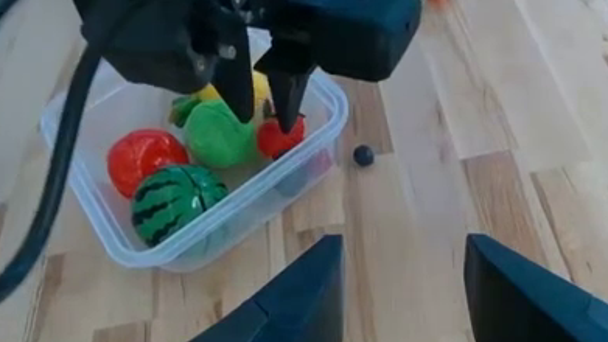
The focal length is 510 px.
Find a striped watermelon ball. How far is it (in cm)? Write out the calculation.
Pixel: (182, 190)
Opposite edges: (133, 224), (210, 171)
Apparent span = √((210 − 133)² + (224 − 171)²) = 93 px
True span ≈ 5.9 cm
Depth = focal length × true span ÷ apparent span = 510 × 5.9 ÷ 93 = 32.4 cm
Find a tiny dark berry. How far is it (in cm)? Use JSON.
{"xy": [361, 153], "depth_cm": 38.1}
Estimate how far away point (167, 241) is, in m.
0.298
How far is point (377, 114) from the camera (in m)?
0.408
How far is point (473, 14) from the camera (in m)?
0.457
